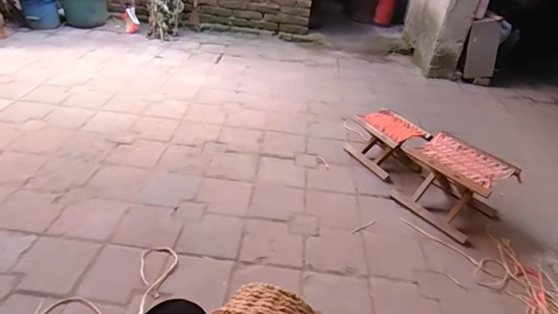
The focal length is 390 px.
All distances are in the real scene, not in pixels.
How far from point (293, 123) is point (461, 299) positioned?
1.130m

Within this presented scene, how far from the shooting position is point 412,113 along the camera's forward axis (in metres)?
2.300

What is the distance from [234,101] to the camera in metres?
2.188

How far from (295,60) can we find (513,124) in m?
1.495

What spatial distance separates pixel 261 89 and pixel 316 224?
1.205 m

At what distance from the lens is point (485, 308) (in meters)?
1.173

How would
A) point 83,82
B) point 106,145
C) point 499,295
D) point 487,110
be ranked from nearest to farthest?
point 499,295 < point 106,145 < point 83,82 < point 487,110

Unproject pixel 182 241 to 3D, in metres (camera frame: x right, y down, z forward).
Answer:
(-0.311, 0.271, 1.252)

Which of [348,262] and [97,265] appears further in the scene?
[348,262]

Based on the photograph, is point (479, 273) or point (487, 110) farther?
point (487, 110)

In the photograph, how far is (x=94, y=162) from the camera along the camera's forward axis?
156.6cm

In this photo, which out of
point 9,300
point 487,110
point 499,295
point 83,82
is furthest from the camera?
point 487,110

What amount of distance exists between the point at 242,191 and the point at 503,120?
1865 millimetres

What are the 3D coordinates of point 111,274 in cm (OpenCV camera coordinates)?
(-46.7, 32.9, 108.5)

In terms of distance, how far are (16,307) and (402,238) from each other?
118.8 centimetres

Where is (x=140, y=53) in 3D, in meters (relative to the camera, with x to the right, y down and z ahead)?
(-0.949, -0.706, 2.660)

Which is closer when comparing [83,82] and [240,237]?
[240,237]

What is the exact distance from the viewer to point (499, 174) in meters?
1.369

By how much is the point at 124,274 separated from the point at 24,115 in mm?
1217

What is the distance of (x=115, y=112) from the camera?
6.330 feet

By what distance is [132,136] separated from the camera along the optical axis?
5.764 ft

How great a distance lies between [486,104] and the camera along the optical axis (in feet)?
8.602

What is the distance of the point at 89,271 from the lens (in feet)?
3.593
